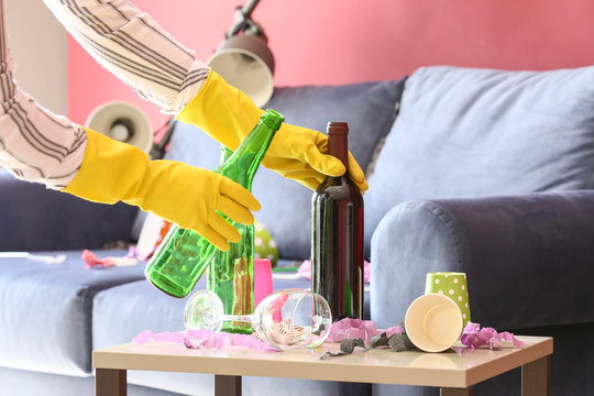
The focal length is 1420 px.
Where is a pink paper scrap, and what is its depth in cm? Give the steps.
Position in the image: (205, 340)
Edge pixels: (134, 337), (277, 350)
Size in the image = √((277 − 134)² + (350 − 337)²) = 144 px
Physical size ≈ 20.2 cm
Depth = focal length × physical size / size in the image = 1420 × 20.2 / 144 = 199.2 cm
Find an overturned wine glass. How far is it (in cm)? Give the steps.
Position in the image: (268, 317)
Edge pixels: (184, 311), (331, 322)
Size in the image = √((331 − 184)² + (322 − 311)²) = 147 px
Physical size ≈ 20.4 cm
Depth = focal length × physical size / size in the image = 1420 × 20.4 / 147 = 197.1 cm
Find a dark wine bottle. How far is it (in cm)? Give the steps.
Position in the image: (338, 234)
Edge pixels: (336, 122), (340, 318)
Size in the image = √((340 − 336)² + (318 − 122)²) = 196 px
Physical size ≈ 28.6 cm
Depth = focal length × physical size / size in the image = 1420 × 28.6 / 196 = 207.2 cm
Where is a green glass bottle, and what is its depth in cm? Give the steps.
Position in the image: (188, 243)
Edge pixels: (162, 289), (276, 111)
Size in the image = √((276 − 162)² + (289 − 111)²) = 211 px
Physical size ≈ 30.8 cm
Depth = focal length × physical size / size in the image = 1420 × 30.8 / 211 = 207.3 cm
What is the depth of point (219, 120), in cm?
229.8
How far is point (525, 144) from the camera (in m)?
2.90
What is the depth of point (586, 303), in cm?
255.7
